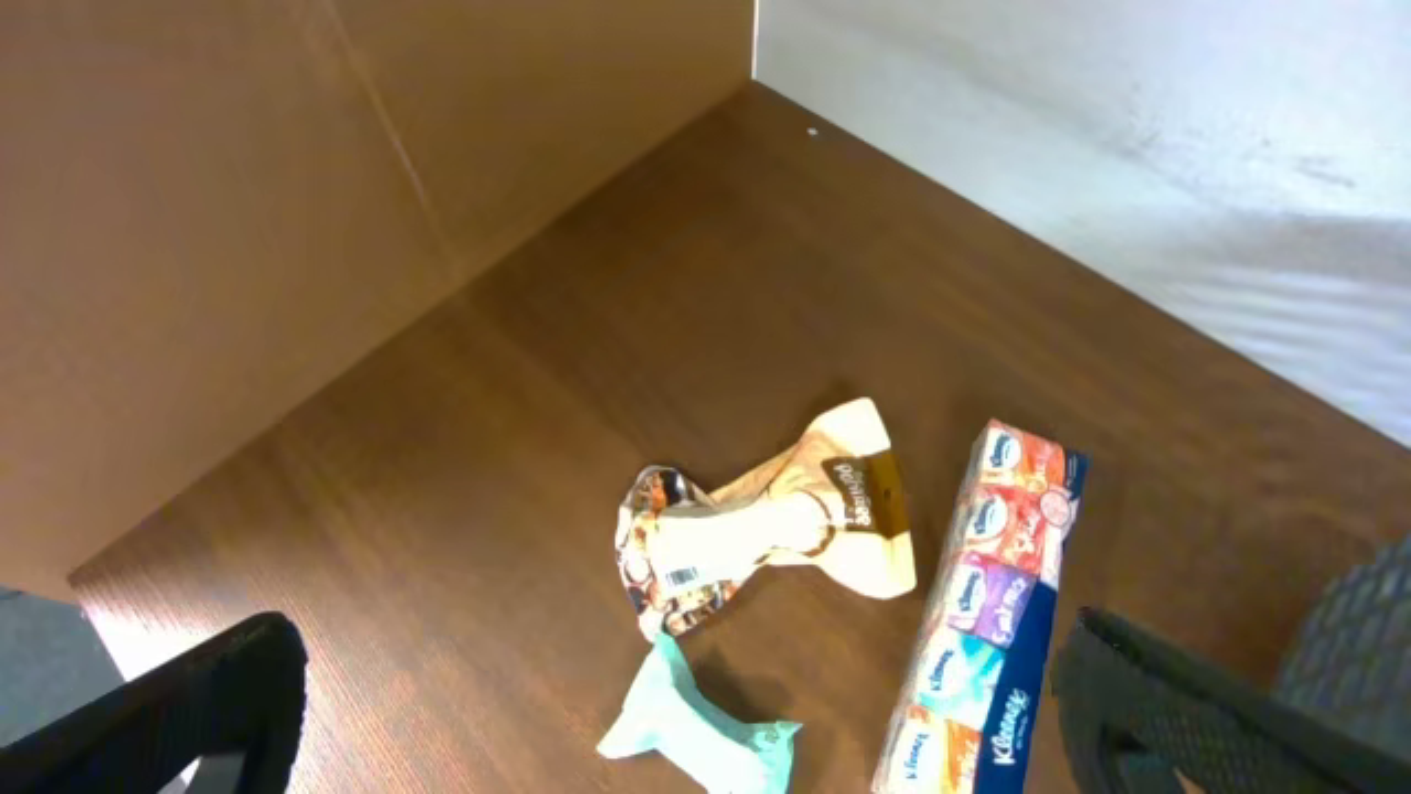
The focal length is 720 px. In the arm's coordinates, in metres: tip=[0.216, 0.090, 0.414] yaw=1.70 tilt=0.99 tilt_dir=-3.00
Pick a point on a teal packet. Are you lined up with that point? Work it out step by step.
Teal packet: at (733, 753)
Spot straight below the gripper: (716, 787)
Error right in the picture ≈ 0.010 m
Error up in the picture ≈ 0.018 m
Picture right, in the arm's axes = (cos(yaw), sin(yaw)) = (cos(1.70), sin(1.70)) = (-0.129, 0.992)
Picture up, in the arm's axes = (-sin(yaw), cos(yaw)) = (-0.992, -0.129)
Move = error right · picture right + error up · picture up = 0.010 · (-0.129, 0.992) + 0.018 · (-0.992, -0.129) = (-0.019, 0.008) m
Target = tip + move = (0.216, 0.090) + (-0.019, 0.008) = (0.197, 0.098) m
Length of the move = √((-0.019)² + 0.008²) = 0.021 m
Lined up (within 0.02 m)? 0.021 ≥ 0.02, so no
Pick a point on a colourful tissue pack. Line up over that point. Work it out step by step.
Colourful tissue pack: at (966, 706)
Spot straight below the gripper: (716, 787)
Error right in the picture ≈ 0.153 m
Error up in the picture ≈ 0.043 m
Picture right, in the arm's axes = (cos(yaw), sin(yaw)) = (cos(1.70), sin(1.70)) = (-0.129, 0.992)
Picture up, in the arm's axes = (-sin(yaw), cos(yaw)) = (-0.992, -0.129)
Move = error right · picture right + error up · picture up = 0.153 · (-0.129, 0.992) + 0.043 · (-0.992, -0.129) = (-0.062, 0.146) m
Target = tip + move = (0.216, 0.090) + (-0.062, 0.146) = (0.154, 0.236) m
Length of the move = √((-0.062)² + 0.146²) = 0.159 m
Lined up already (within 0.02 m)? 0.159 ≥ 0.02, so no
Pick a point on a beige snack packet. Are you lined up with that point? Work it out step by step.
Beige snack packet: at (810, 510)
Spot straight below the gripper: (716, 787)
Error right in the picture ≈ 0.067 m
Error up in the picture ≈ 0.177 m
Picture right, in the arm's axes = (cos(yaw), sin(yaw)) = (cos(1.70), sin(1.70)) = (-0.129, 0.992)
Picture up, in the arm's axes = (-sin(yaw), cos(yaw)) = (-0.992, -0.129)
Move = error right · picture right + error up · picture up = 0.067 · (-0.129, 0.992) + 0.177 · (-0.992, -0.129) = (-0.184, 0.044) m
Target = tip + move = (0.216, 0.090) + (-0.184, 0.044) = (0.032, 0.134) m
Length of the move = √((-0.184)² + 0.044²) = 0.189 m
Lined up (within 0.02 m)? 0.189 ≥ 0.02, so no
